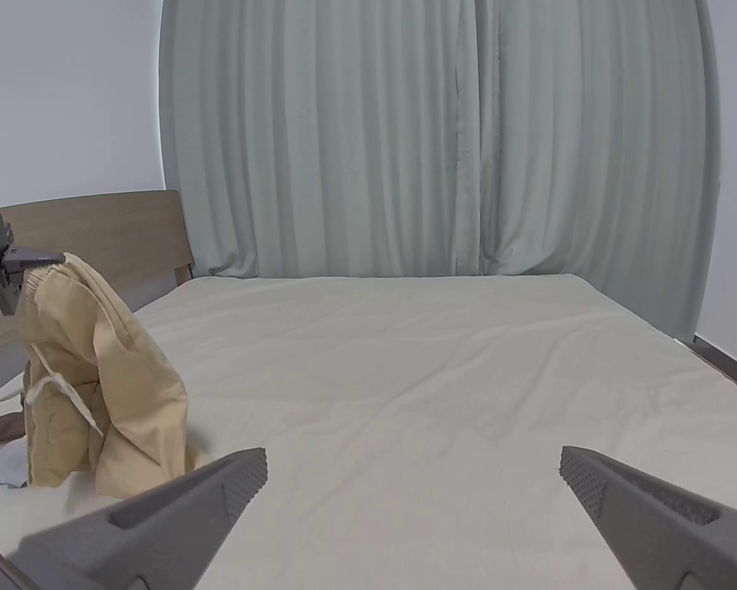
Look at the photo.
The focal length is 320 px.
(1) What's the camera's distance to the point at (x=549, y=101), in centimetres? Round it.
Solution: 109 centimetres.
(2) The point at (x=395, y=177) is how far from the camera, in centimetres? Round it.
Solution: 136 centimetres.
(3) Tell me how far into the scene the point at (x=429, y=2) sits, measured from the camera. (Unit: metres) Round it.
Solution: 1.07 metres.
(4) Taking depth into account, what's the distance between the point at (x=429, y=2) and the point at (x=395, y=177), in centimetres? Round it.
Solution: 83 centimetres.
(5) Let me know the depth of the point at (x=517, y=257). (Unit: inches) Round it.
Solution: 52 inches.
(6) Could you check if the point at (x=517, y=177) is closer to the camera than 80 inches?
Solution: Yes.
